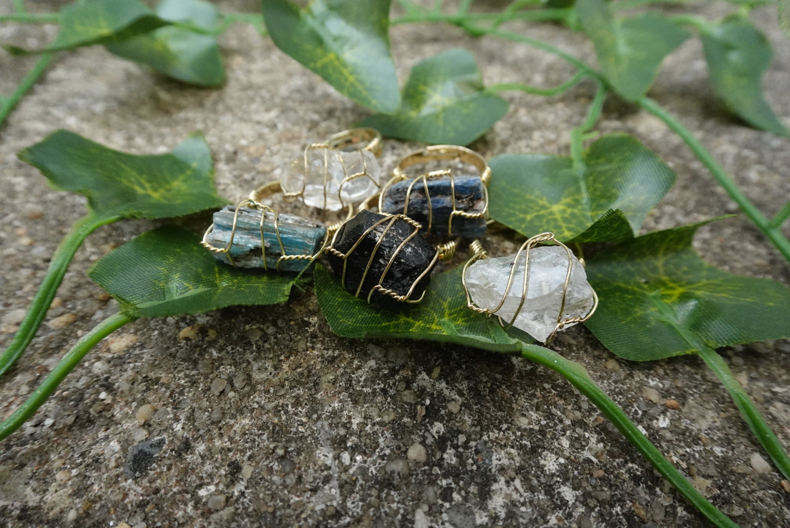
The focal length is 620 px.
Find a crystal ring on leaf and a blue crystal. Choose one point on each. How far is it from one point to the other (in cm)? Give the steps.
Crystal ring on leaf: pixel (531, 286), depth ≈ 10.2 cm
Blue crystal: pixel (250, 238), depth ≈ 10.6 cm
Gap across the image ≈ 4.7 cm
Depth gap = 10.6 - 10.2 = 0.4 cm
Total distance = sqrt(gap across the image^2 + depth gap^2) = sqrt(4.7^2 + 0.4^2) = 4.7 cm
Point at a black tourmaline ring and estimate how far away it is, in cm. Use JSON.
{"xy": [382, 259], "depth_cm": 10.1}
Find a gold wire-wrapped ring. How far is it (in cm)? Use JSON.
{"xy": [444, 156], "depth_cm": 13.4}
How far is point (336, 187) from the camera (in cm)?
12.5
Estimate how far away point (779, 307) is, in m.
0.105
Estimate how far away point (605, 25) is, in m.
0.142
